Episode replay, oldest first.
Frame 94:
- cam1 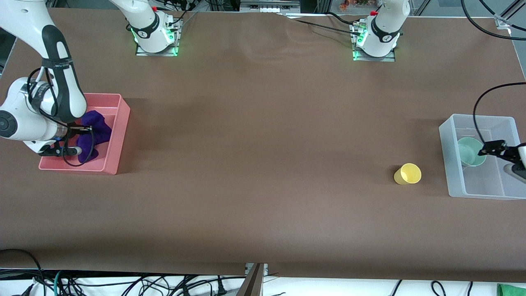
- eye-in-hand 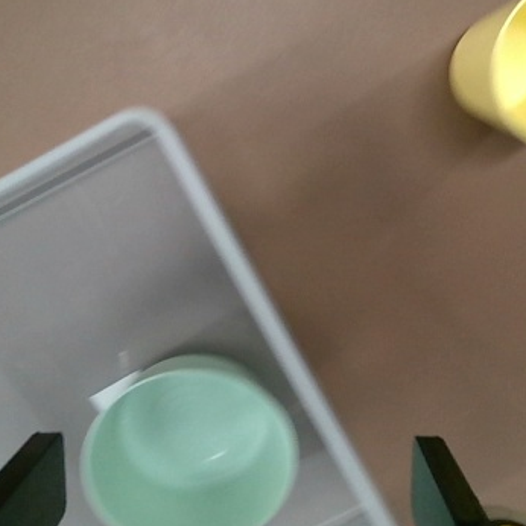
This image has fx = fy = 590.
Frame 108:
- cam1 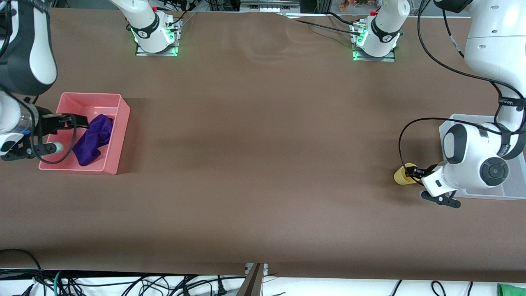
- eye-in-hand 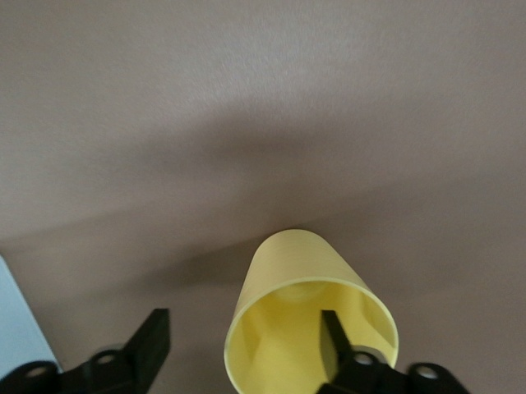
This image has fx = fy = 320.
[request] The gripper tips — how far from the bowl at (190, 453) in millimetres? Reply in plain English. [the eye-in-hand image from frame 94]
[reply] The gap is 248 millimetres.
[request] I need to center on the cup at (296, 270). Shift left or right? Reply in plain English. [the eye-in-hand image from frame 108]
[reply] The answer is right.
